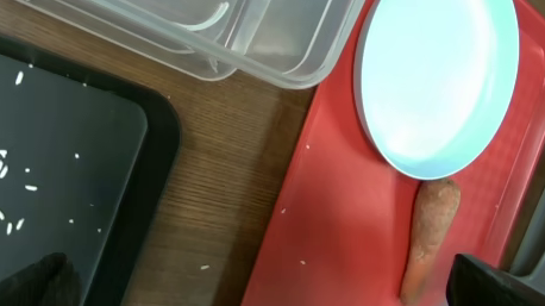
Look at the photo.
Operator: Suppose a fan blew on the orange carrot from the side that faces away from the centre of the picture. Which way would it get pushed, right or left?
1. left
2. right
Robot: 1.
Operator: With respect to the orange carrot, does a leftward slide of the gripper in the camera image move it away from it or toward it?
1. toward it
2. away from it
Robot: 2.
